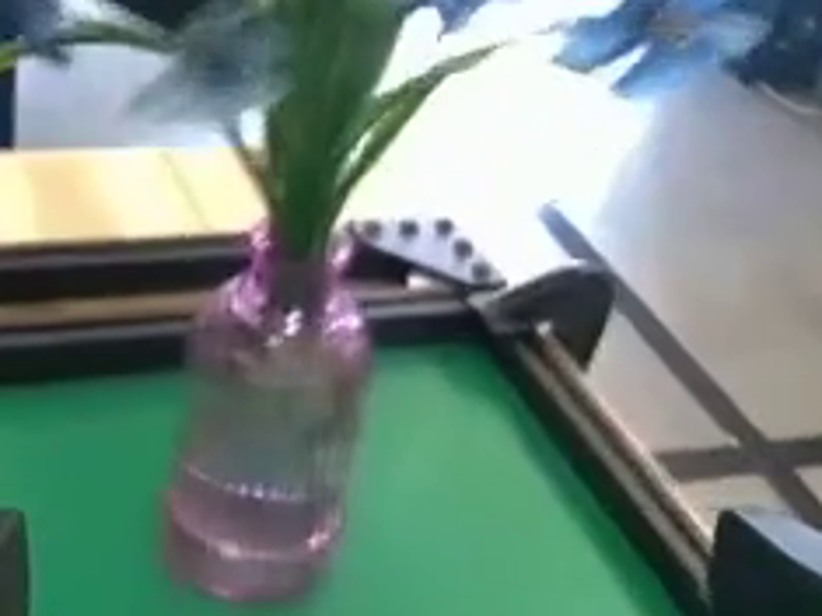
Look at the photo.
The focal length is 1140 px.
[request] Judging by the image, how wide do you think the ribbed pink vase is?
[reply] 5.4 cm
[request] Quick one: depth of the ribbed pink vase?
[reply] 33.7 cm
